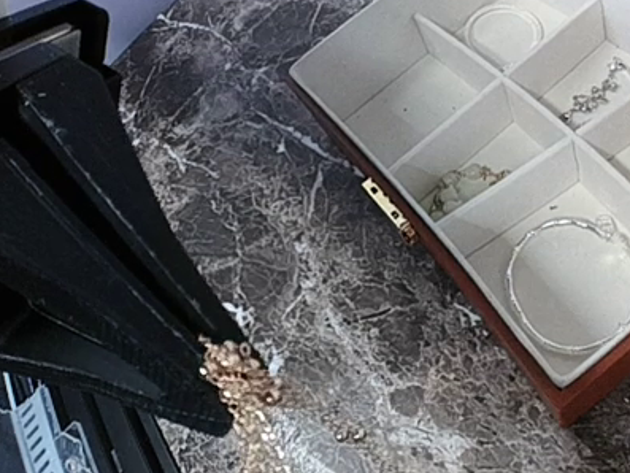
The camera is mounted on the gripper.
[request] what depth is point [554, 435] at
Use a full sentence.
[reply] Judging by eye, point [554, 435] is 21.0cm from the camera.
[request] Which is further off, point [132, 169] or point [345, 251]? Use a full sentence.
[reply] For point [132, 169] versus point [345, 251], the deeper object is point [345, 251].
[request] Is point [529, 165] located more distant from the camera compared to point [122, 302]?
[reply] Yes
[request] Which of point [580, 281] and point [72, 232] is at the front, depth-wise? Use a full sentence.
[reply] Of the two, point [580, 281] and point [72, 232], the one nearest the camera is point [72, 232].
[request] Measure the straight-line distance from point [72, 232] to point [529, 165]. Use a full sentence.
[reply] The distance from point [72, 232] to point [529, 165] is 20.1cm.
